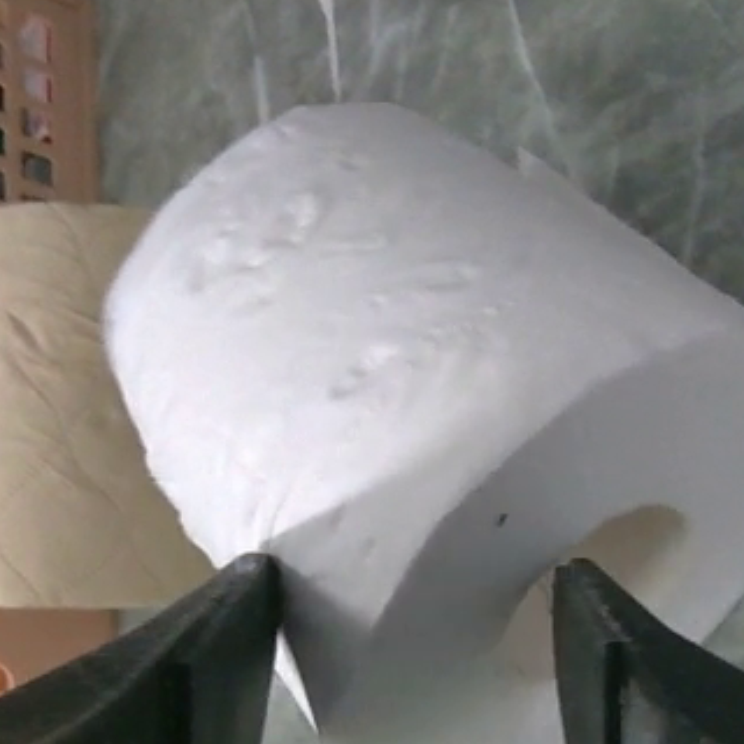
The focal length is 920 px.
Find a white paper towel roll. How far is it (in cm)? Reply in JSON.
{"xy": [405, 368], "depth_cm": 12.8}
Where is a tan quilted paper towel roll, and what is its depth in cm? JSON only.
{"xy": [40, 510], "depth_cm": 23.0}
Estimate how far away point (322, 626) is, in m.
0.133
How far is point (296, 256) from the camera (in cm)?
14.7
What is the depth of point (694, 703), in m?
0.087
